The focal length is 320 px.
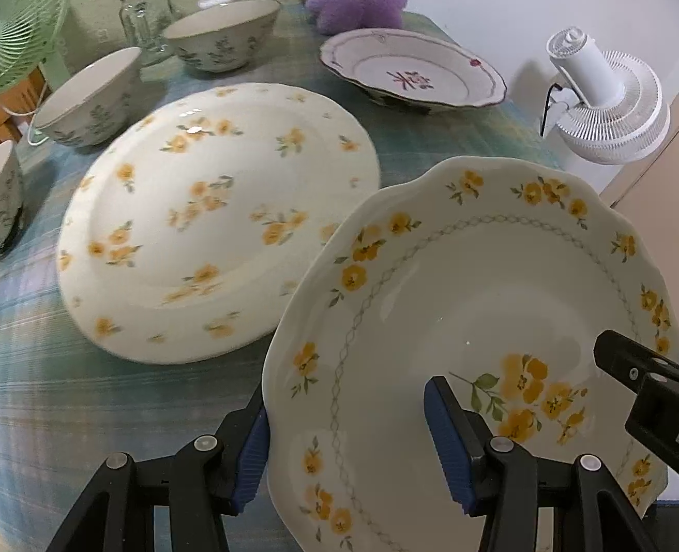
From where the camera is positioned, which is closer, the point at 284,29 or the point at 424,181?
the point at 424,181

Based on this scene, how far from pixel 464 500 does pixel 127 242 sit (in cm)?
21.2

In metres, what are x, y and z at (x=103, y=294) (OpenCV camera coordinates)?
(-0.121, 0.007, 0.130)

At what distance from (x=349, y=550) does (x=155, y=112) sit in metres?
0.292

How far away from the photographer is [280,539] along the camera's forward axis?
110mm

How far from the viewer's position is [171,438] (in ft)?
0.425

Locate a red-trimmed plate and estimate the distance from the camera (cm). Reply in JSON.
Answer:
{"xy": [413, 72], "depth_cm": 27.1}

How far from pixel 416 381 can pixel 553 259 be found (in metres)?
0.091

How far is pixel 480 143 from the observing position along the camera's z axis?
23.0 cm

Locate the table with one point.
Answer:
[41, 377]

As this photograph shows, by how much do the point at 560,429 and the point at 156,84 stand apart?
47.9cm

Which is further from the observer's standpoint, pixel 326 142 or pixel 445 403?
pixel 326 142

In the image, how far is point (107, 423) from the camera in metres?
0.129

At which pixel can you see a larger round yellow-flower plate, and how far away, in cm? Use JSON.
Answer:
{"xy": [216, 217], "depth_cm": 18.1}

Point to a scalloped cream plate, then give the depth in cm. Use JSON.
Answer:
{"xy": [480, 299], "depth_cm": 13.1}

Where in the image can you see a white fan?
(604,92)

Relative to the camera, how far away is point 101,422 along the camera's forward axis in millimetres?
129

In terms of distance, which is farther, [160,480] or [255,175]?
[255,175]

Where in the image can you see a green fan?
(4, 25)

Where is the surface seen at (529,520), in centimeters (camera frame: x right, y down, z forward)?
(3.9, 5.0, 4.2)

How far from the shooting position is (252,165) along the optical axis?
197mm

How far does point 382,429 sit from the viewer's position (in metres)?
0.113

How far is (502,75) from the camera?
0.544m
